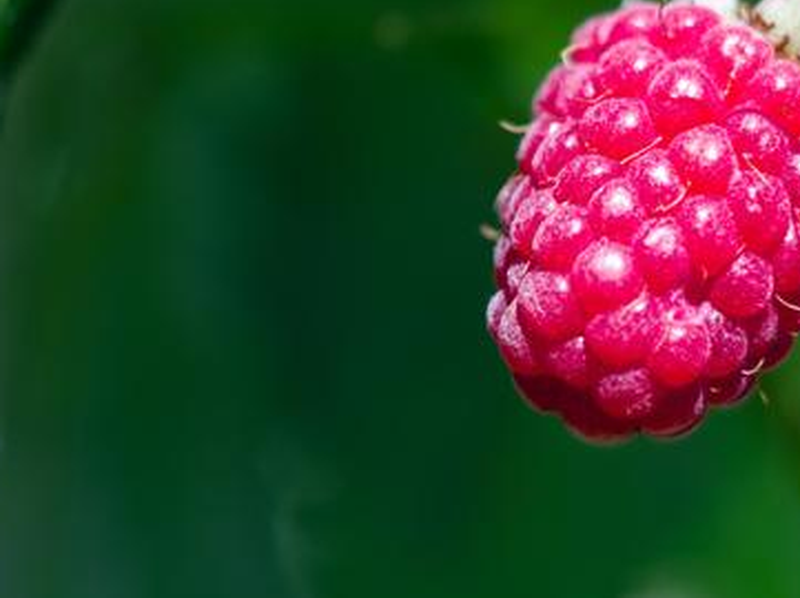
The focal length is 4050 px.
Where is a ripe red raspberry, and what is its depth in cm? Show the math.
Location: (670, 222)
Edges: (581, 435), (750, 27)
Apparent span = sqrt((750 - 581)^2 + (435 - 27)^2) = 442 px
True span ≈ 2.1 cm
Depth = focal length * true span / apparent span = 4050 * 2.1 / 442 = 19.2 cm
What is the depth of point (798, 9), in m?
0.200
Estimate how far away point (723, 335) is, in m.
0.192
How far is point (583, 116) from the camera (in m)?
0.195
